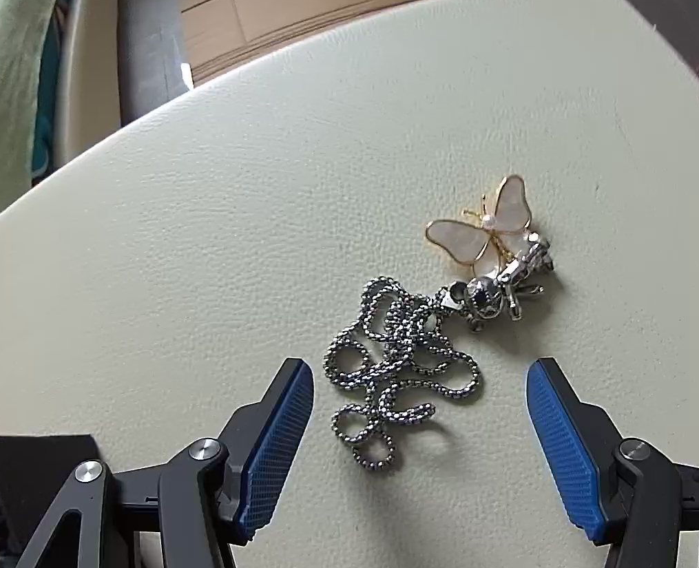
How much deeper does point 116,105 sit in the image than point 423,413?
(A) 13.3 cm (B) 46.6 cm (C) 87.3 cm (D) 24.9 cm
(B)
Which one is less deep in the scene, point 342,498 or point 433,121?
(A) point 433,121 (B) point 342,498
(B)
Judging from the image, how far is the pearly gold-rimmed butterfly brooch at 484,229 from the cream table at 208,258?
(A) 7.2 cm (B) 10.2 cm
(B)
